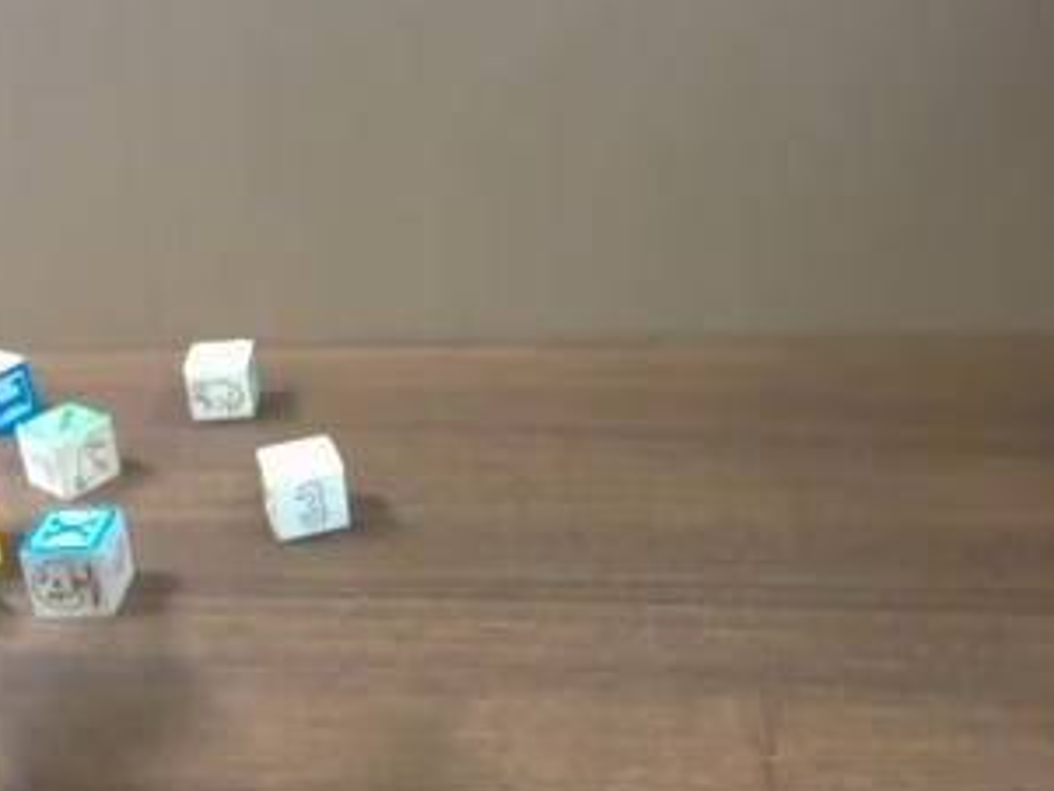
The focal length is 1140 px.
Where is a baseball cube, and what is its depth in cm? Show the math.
Position in the image: (82, 540)
Endpoints: (22, 561), (131, 561)
Apparent span = 131 - 22 = 109 px
Real span ~ 3.8 cm
Depth = focal length * real span / apparent span = 1140 * 3.8 / 109 = 39.7 cm
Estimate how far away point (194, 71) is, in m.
0.58
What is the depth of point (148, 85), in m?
0.59
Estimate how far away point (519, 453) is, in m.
0.52
